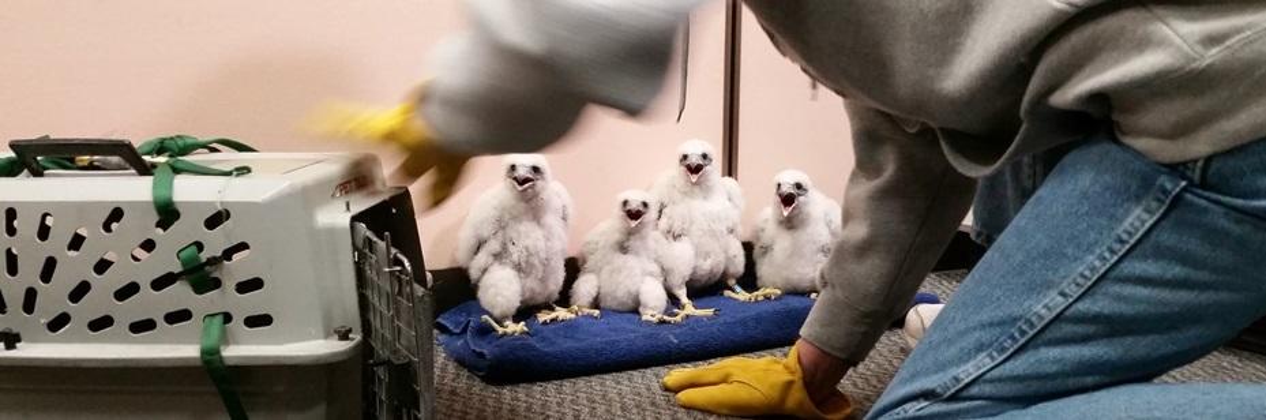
Operator: What's the camera's distance to pixel x=1187, y=62?
Robot: roughly 36.5 inches
Operator: What distance is the blue folded towel from the camera at?
Robot: roughly 67.6 inches
Operator: Is pixel x=1066, y=23 nearer to the camera than the white falcon chick at x=518, y=243, or the other way round?
Robot: pixel x=1066, y=23
Operator: How far is it from the blue folded towel at x=620, y=338 over to the white falcon chick at x=518, y=243?
Robot: roughly 8.5 inches
